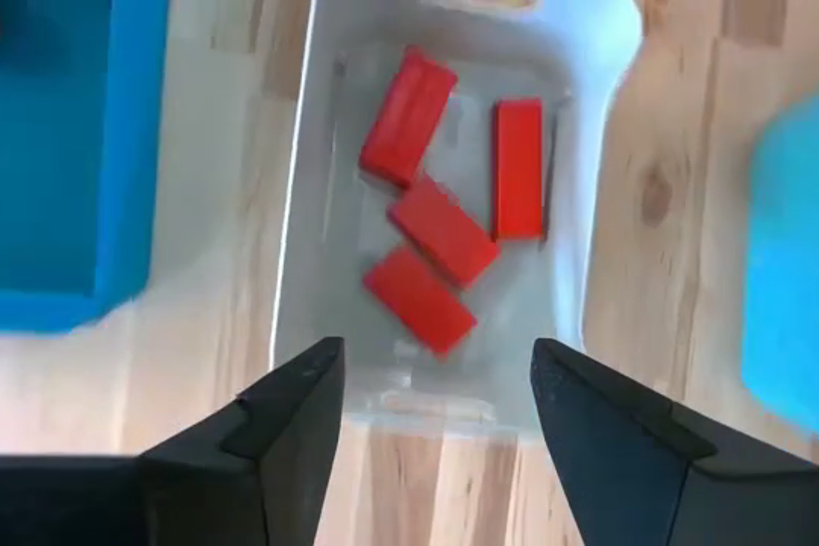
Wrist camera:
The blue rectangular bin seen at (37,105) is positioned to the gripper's left.
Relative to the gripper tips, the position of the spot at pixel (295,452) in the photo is lower.
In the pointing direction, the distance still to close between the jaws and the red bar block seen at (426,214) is 16.0 cm.
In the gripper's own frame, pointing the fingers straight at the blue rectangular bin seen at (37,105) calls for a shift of 20.8 cm left and 5.3 cm up.
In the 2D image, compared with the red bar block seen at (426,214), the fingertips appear lower.
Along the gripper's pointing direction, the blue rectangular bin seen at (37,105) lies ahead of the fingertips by 18.1 cm.
